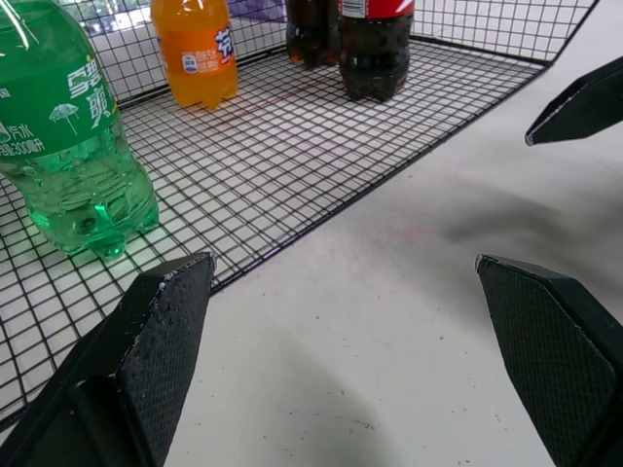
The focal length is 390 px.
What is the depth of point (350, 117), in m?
0.31
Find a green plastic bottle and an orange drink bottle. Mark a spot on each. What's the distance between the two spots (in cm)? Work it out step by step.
Green plastic bottle: pixel (68, 146), depth ≈ 16.2 cm
Orange drink bottle: pixel (195, 49), depth ≈ 29.6 cm
Difference across the image ≈ 10.8 cm
Depth difference = 29.6 - 16.2 = 13.4 cm
Total distance = √(difference across the image² + depth difference²) = √(10.8² + 13.4²) = 17.2 cm
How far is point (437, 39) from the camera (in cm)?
41.8
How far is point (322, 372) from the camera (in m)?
0.15
